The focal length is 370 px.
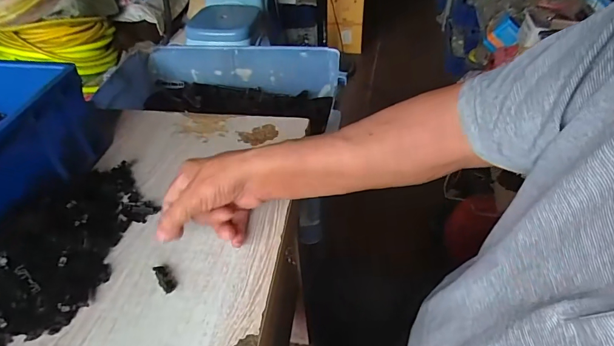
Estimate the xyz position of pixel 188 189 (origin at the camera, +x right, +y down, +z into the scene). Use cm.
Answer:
(-11.7, 1.6, 36.5)

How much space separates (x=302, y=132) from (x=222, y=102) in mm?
344

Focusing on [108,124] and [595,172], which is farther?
[108,124]

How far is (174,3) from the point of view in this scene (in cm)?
209.7

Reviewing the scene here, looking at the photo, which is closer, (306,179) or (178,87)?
(306,179)

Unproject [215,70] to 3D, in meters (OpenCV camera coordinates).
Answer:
(-0.222, -0.250, 0.903)

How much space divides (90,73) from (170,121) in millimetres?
1529

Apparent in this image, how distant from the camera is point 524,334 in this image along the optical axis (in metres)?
0.25

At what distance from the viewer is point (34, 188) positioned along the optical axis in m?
0.41

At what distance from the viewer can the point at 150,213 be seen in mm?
446

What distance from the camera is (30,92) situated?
494 millimetres

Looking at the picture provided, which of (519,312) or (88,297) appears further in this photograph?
(88,297)

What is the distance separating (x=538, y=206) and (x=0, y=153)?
491mm

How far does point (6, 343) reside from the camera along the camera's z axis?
0.34 meters

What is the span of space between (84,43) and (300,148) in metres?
1.81

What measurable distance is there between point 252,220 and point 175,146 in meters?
0.19

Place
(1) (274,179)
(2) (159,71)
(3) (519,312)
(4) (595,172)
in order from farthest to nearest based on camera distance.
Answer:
(2) (159,71), (1) (274,179), (3) (519,312), (4) (595,172)

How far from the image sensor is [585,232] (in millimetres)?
228

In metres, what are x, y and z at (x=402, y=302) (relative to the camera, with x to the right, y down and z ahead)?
(0.200, 0.272, 0.779)

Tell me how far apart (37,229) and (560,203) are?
47.0 centimetres

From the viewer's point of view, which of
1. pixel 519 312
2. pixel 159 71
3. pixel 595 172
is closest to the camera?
pixel 595 172

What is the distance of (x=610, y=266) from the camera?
0.20 m

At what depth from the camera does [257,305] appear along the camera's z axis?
1.192 feet
